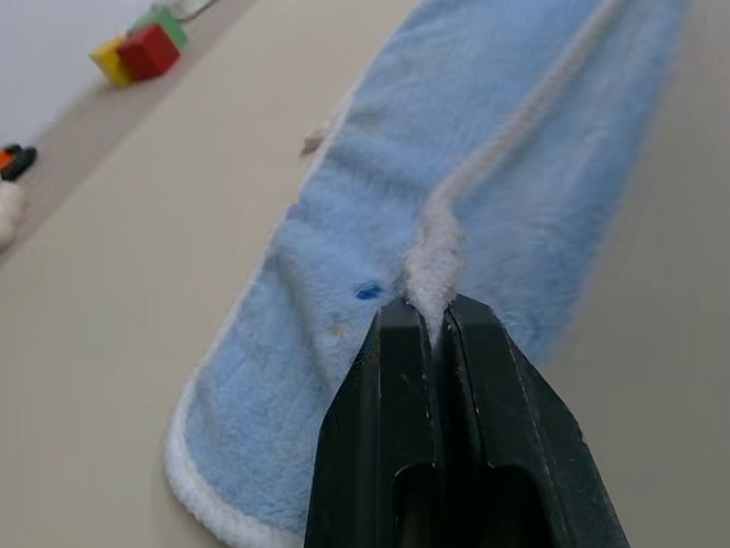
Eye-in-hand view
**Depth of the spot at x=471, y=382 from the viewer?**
The camera sees the spot at x=471, y=382 at a depth of 6.6 centimetres.

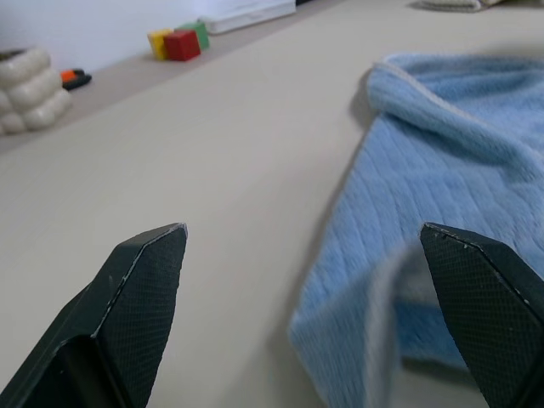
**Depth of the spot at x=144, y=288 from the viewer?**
The camera sees the spot at x=144, y=288 at a depth of 7.1 centimetres.

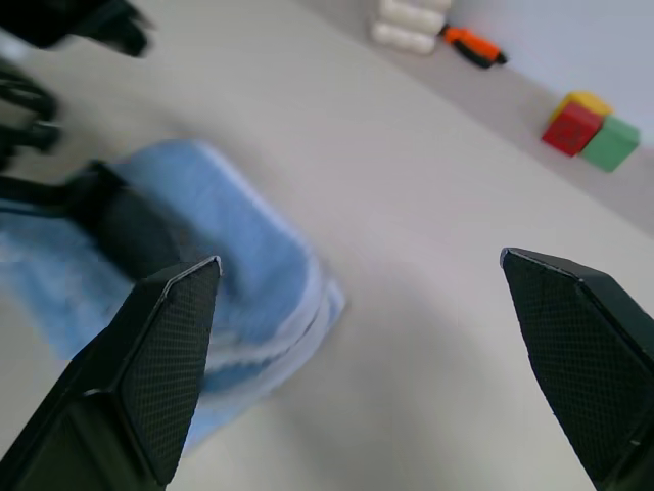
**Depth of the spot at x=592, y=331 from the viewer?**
The camera sees the spot at x=592, y=331 at a depth of 6.8 centimetres.

